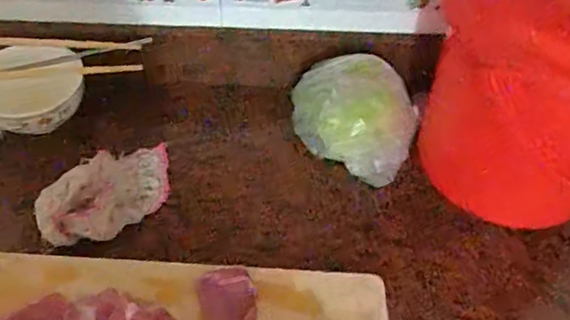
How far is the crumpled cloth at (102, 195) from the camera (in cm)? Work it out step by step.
Endpoints: (40, 235), (168, 156)
Real size: about 14.8 cm
Size in the image = sqrt((168 - 40)^2 + (235 - 156)^2) = 150 px
Focal length: about 570 px
Depth = focal length * real size / size in the image = 570 * 14.8 / 150 = 56.2 cm
